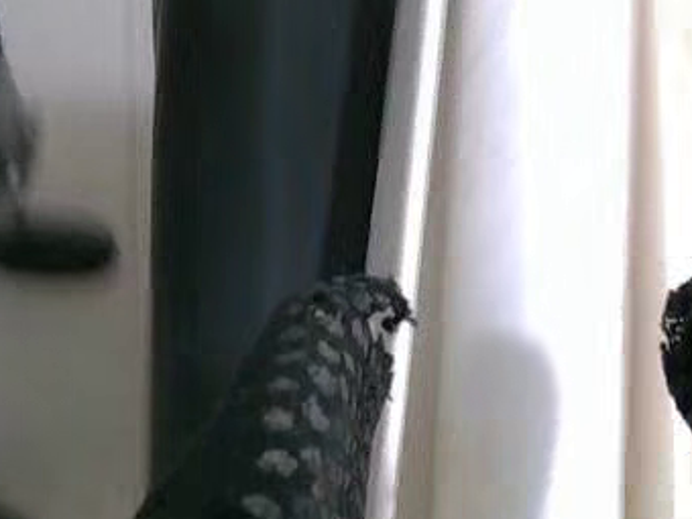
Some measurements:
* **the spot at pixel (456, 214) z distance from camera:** 13.3 centimetres
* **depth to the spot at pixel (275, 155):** 17.0 centimetres
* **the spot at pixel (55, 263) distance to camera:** 92.1 centimetres
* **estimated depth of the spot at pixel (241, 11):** 17.5 centimetres
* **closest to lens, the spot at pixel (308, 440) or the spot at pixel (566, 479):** the spot at pixel (308, 440)
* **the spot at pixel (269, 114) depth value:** 17.2 centimetres
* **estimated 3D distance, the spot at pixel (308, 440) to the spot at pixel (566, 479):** 6.3 centimetres
